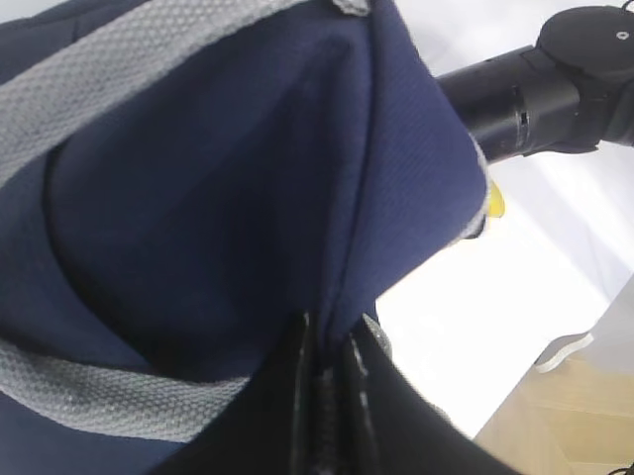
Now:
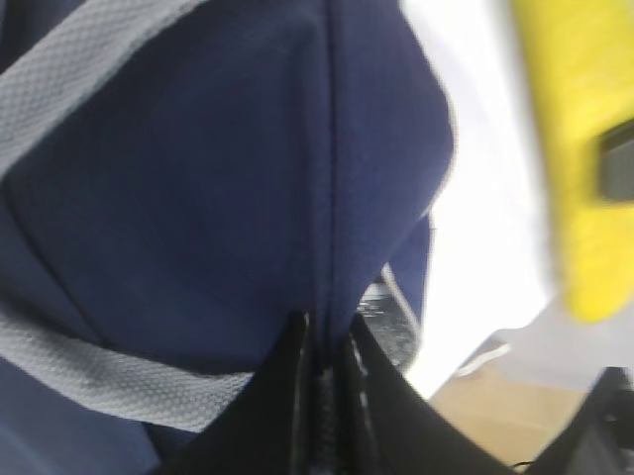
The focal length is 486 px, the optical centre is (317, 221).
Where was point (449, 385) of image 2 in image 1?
[532, 381]
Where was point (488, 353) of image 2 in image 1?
[570, 345]
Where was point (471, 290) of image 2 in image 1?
[520, 292]
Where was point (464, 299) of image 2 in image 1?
[513, 303]
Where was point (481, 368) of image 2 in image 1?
[566, 361]
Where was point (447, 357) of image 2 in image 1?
[500, 371]
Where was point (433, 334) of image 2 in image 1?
[481, 347]
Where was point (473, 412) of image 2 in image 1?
[561, 409]
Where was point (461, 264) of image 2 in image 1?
[505, 266]
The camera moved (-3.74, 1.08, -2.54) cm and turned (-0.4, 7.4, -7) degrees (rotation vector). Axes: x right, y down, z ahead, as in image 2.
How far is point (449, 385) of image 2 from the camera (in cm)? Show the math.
Match in image 1: (532, 381)
Lens distortion: small
Corrected for the turn = (532, 381) rotated by (0.4, -7.4, 7) degrees = (441, 390)
Shift in x = 441 − 449 = -8 px, too small to triangulate
Estimated depth ≈ 151.8 cm
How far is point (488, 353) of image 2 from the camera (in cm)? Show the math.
Match in image 1: (570, 345)
Lens distortion: small
Corrected for the turn = (570, 345) rotated by (0.4, -7.4, 7) degrees = (479, 359)
Shift in x = 479 − 488 = -9 px, too small to triangulate
Estimated depth ≈ 147.7 cm
